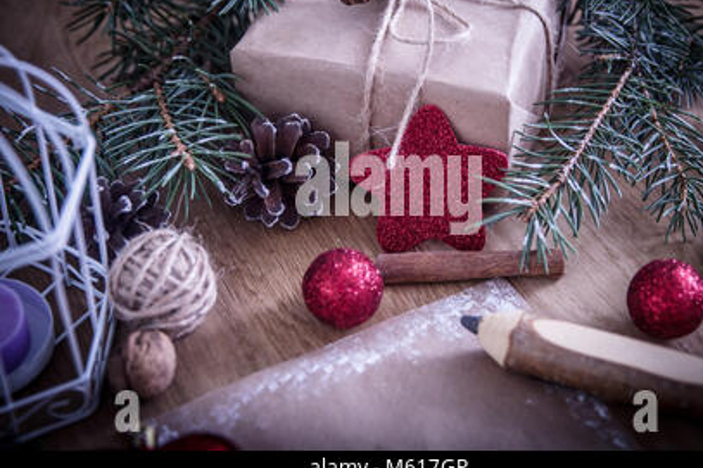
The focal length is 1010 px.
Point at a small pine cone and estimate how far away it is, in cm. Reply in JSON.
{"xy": [275, 170], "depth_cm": 49.9}
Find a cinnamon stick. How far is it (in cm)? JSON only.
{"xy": [463, 265], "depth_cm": 49.3}
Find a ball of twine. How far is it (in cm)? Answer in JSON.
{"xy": [163, 282], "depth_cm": 44.2}
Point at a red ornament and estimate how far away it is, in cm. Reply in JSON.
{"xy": [424, 145], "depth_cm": 49.9}
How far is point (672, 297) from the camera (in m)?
0.455
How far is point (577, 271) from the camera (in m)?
0.502
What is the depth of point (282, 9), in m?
0.516
